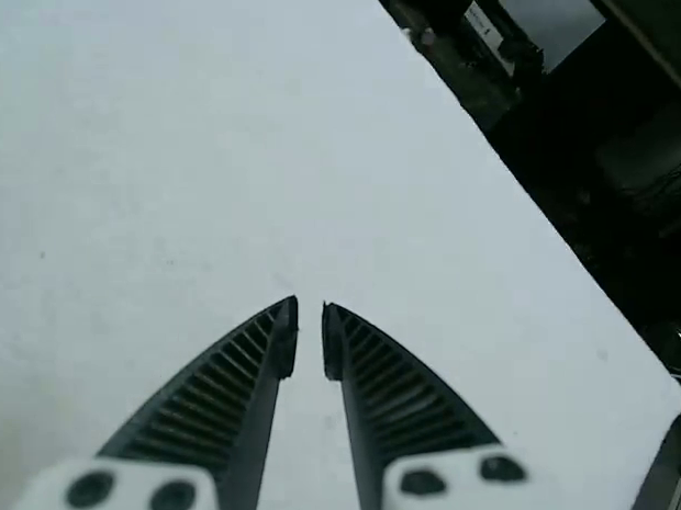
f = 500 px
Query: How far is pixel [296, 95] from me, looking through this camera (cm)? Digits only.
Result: 33.1
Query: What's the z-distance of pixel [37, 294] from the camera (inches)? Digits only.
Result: 7.5
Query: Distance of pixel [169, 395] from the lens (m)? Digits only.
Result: 0.097
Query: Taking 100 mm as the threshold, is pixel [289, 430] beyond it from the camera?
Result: Yes
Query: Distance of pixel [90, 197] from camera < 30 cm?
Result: Yes
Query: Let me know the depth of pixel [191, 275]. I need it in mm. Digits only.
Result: 227
